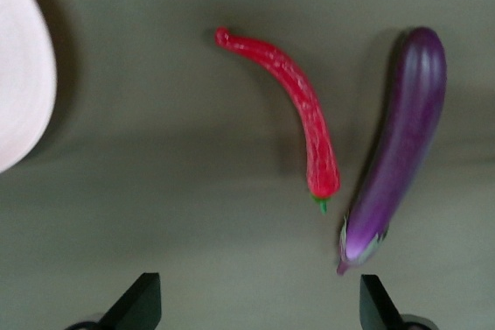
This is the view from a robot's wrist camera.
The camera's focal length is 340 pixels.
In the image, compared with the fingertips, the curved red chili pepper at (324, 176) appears higher.
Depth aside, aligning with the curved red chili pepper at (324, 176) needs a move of 44 mm right and 33 mm up.
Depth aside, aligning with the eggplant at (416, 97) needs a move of 109 mm right and 96 mm up.
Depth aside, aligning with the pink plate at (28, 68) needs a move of 148 mm left and 111 mm up.
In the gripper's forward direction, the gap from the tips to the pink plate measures 54 mm.
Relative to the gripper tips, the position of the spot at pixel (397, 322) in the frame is lower.
